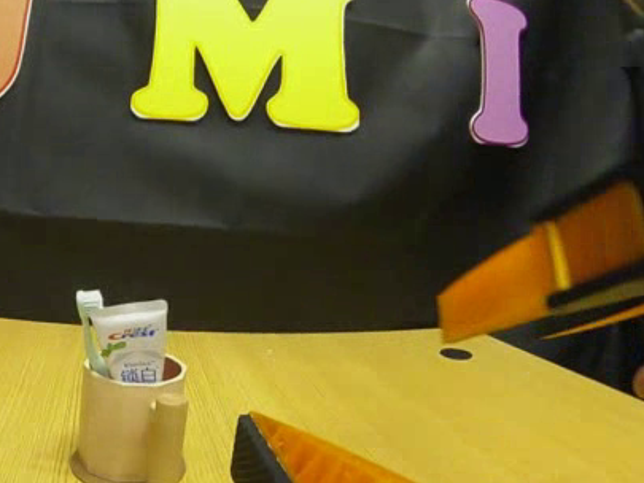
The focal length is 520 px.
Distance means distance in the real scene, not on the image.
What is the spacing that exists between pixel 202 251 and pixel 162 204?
3.77 inches

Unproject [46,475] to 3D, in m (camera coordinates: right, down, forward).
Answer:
(-0.177, 0.198, 0.290)

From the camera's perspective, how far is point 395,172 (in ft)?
2.581

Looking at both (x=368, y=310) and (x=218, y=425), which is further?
(x=368, y=310)

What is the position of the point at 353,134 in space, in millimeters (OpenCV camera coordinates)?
(55, -180, 764)

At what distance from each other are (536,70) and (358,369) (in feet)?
2.243

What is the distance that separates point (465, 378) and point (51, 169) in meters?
0.664

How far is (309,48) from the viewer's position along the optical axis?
2.378 feet

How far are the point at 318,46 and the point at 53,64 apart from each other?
1.303 feet

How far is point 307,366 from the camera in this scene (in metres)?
0.657

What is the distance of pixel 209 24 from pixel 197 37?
1.16 inches

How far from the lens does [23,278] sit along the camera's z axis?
2.016 feet

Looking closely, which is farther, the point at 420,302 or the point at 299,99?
the point at 420,302

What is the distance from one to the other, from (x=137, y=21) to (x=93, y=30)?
68 mm

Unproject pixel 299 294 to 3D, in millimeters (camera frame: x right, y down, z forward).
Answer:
(-32, 92, 782)

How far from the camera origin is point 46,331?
600 millimetres

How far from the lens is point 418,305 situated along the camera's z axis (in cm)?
87.0

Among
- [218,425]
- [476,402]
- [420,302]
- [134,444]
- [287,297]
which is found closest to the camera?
[134,444]

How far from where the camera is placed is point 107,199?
0.636 metres

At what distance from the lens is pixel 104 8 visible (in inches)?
24.34

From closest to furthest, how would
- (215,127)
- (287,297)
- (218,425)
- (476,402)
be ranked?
(218,425) → (476,402) → (215,127) → (287,297)

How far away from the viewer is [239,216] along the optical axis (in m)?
0.709
